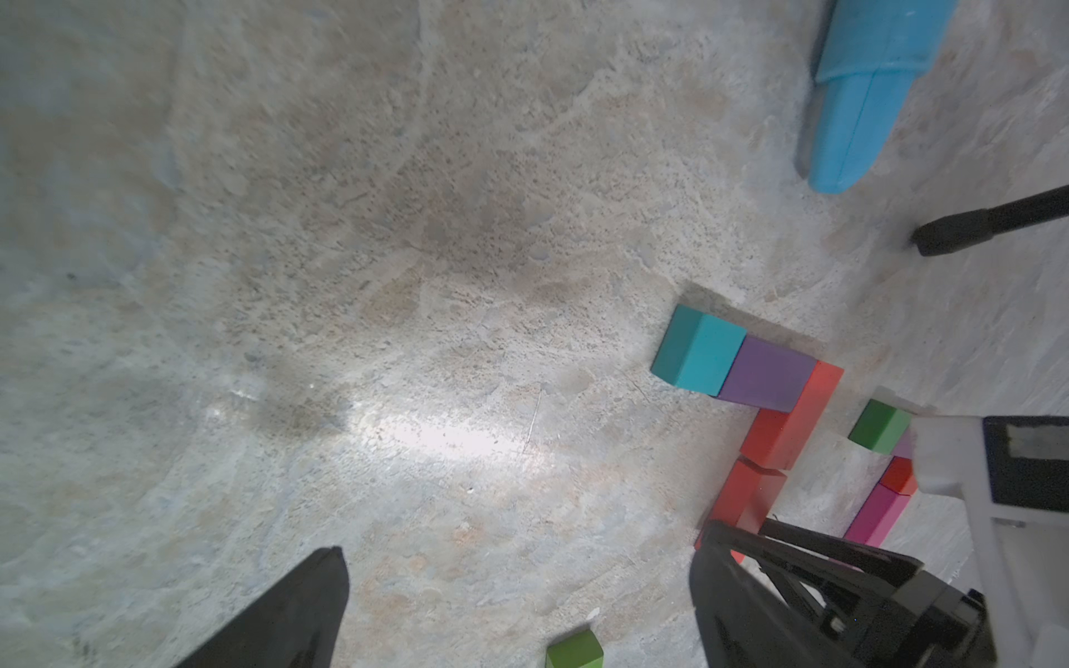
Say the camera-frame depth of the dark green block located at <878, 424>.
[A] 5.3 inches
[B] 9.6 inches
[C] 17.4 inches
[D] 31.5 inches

B

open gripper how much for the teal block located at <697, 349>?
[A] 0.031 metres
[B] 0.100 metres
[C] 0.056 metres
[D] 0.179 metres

A

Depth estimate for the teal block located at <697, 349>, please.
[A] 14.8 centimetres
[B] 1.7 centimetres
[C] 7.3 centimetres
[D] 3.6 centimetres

A

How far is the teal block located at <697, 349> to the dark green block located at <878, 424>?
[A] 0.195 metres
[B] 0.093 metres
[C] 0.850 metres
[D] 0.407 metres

A

